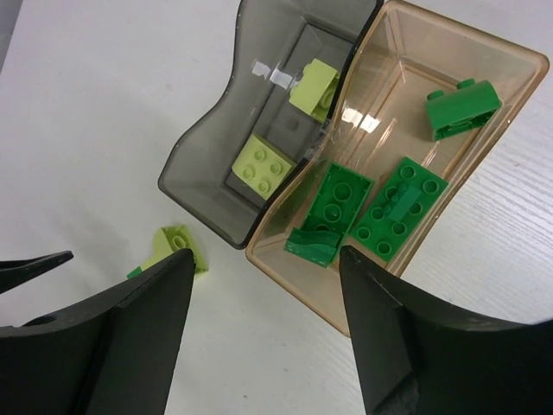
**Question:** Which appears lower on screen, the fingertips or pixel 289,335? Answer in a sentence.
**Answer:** In the picture, pixel 289,335 appears lower than the fingertips.

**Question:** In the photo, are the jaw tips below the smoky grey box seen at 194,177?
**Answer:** Yes.

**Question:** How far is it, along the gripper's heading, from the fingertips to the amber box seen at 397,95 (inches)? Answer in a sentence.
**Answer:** The remaining forward travel before the fingers are even with the amber box seen at 397,95 is 4.8 inches.

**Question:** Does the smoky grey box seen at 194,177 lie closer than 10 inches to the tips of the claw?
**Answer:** yes

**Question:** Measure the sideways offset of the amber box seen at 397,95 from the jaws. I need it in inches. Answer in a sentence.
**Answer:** The arm's lateral step to align the jaws with the amber box seen at 397,95 is 3.4 inches to the right.

